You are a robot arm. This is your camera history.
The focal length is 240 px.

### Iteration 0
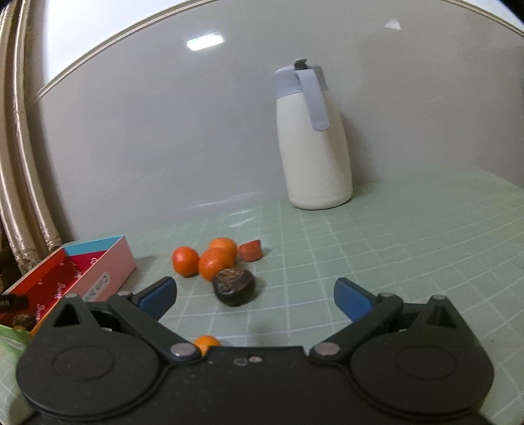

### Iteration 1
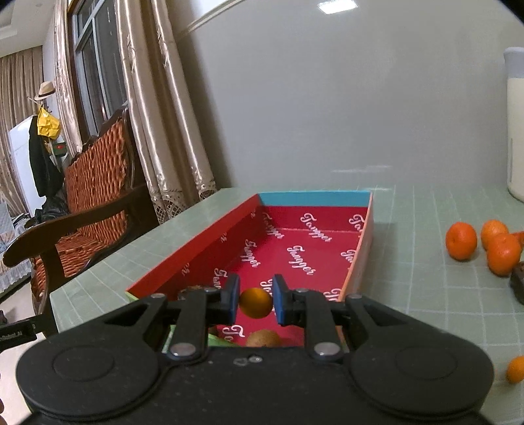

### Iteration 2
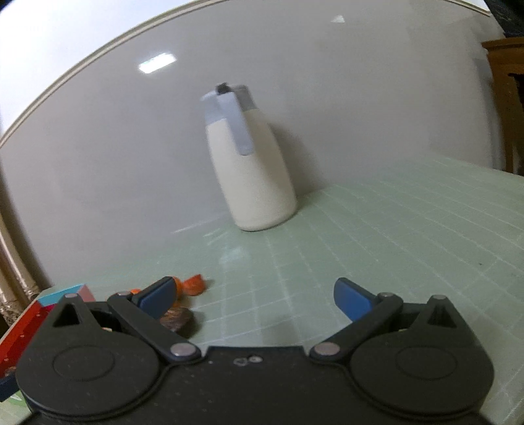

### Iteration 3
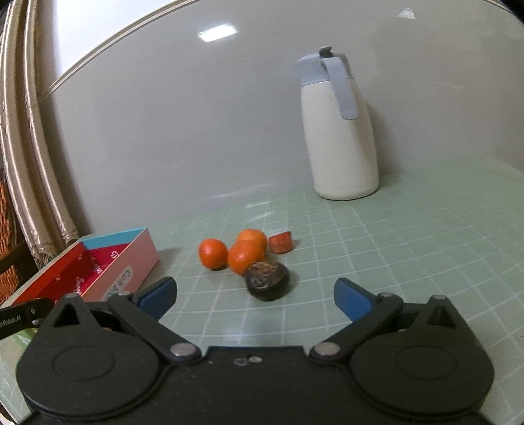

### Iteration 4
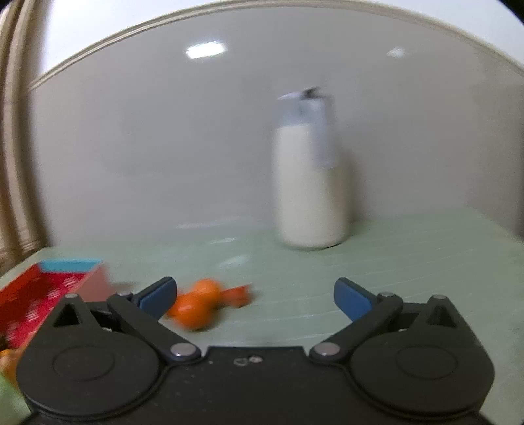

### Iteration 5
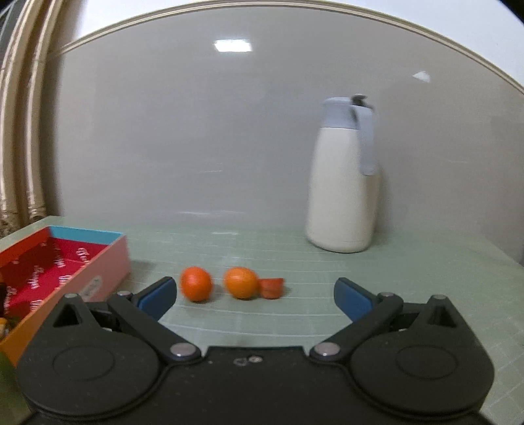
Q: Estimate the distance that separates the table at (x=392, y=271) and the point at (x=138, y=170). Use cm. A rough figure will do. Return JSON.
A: {"answer_cm": 57}
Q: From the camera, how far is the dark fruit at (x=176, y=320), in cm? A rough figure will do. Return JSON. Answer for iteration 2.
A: {"answer_cm": 23}
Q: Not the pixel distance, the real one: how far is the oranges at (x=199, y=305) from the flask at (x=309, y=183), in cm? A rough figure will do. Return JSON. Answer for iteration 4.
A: {"answer_cm": 24}
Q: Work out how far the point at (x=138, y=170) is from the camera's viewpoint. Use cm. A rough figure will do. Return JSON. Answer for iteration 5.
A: {"answer_cm": 53}
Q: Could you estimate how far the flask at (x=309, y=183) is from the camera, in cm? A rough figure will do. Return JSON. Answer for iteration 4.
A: {"answer_cm": 37}
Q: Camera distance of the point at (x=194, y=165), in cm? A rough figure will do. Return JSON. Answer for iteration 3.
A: {"answer_cm": 56}
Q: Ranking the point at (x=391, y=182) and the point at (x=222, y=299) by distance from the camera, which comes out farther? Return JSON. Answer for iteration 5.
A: {"answer": "point at (x=391, y=182)"}
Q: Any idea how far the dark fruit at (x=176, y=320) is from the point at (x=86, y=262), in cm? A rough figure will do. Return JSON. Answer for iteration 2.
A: {"answer_cm": 55}
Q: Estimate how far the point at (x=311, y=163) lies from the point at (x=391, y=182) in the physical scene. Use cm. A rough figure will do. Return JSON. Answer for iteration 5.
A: {"answer_cm": 19}
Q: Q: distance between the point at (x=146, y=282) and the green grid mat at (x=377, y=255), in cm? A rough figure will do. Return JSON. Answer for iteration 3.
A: {"answer_cm": 30}
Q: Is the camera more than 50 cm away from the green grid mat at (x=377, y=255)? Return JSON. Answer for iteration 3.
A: {"answer": false}
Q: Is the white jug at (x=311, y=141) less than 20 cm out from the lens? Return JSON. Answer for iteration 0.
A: {"answer": false}
